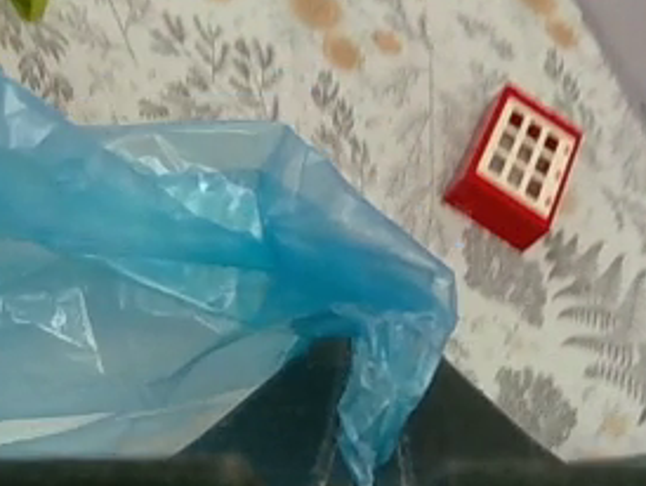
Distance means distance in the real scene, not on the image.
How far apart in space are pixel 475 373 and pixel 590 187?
0.188 m

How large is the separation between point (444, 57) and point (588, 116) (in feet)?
0.402

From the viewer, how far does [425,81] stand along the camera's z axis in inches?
25.00

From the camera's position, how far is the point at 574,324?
586 millimetres

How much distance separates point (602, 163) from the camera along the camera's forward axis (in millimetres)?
663

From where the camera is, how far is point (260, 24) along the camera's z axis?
23.71 inches

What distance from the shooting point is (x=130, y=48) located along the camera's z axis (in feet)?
1.824

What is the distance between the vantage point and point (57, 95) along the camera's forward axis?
0.524m

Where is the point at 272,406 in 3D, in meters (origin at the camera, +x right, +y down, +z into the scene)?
(-0.005, 0.016, 0.094)

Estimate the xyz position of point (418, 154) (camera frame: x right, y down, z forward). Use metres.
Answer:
(0.063, -0.058, 0.601)

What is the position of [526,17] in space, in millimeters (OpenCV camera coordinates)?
(160, -176, 707)

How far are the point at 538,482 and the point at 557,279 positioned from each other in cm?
58.1

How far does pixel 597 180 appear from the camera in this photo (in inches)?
25.70

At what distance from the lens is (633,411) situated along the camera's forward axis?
57.0cm

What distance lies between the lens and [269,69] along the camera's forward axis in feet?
1.929

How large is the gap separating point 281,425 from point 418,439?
0.52 inches
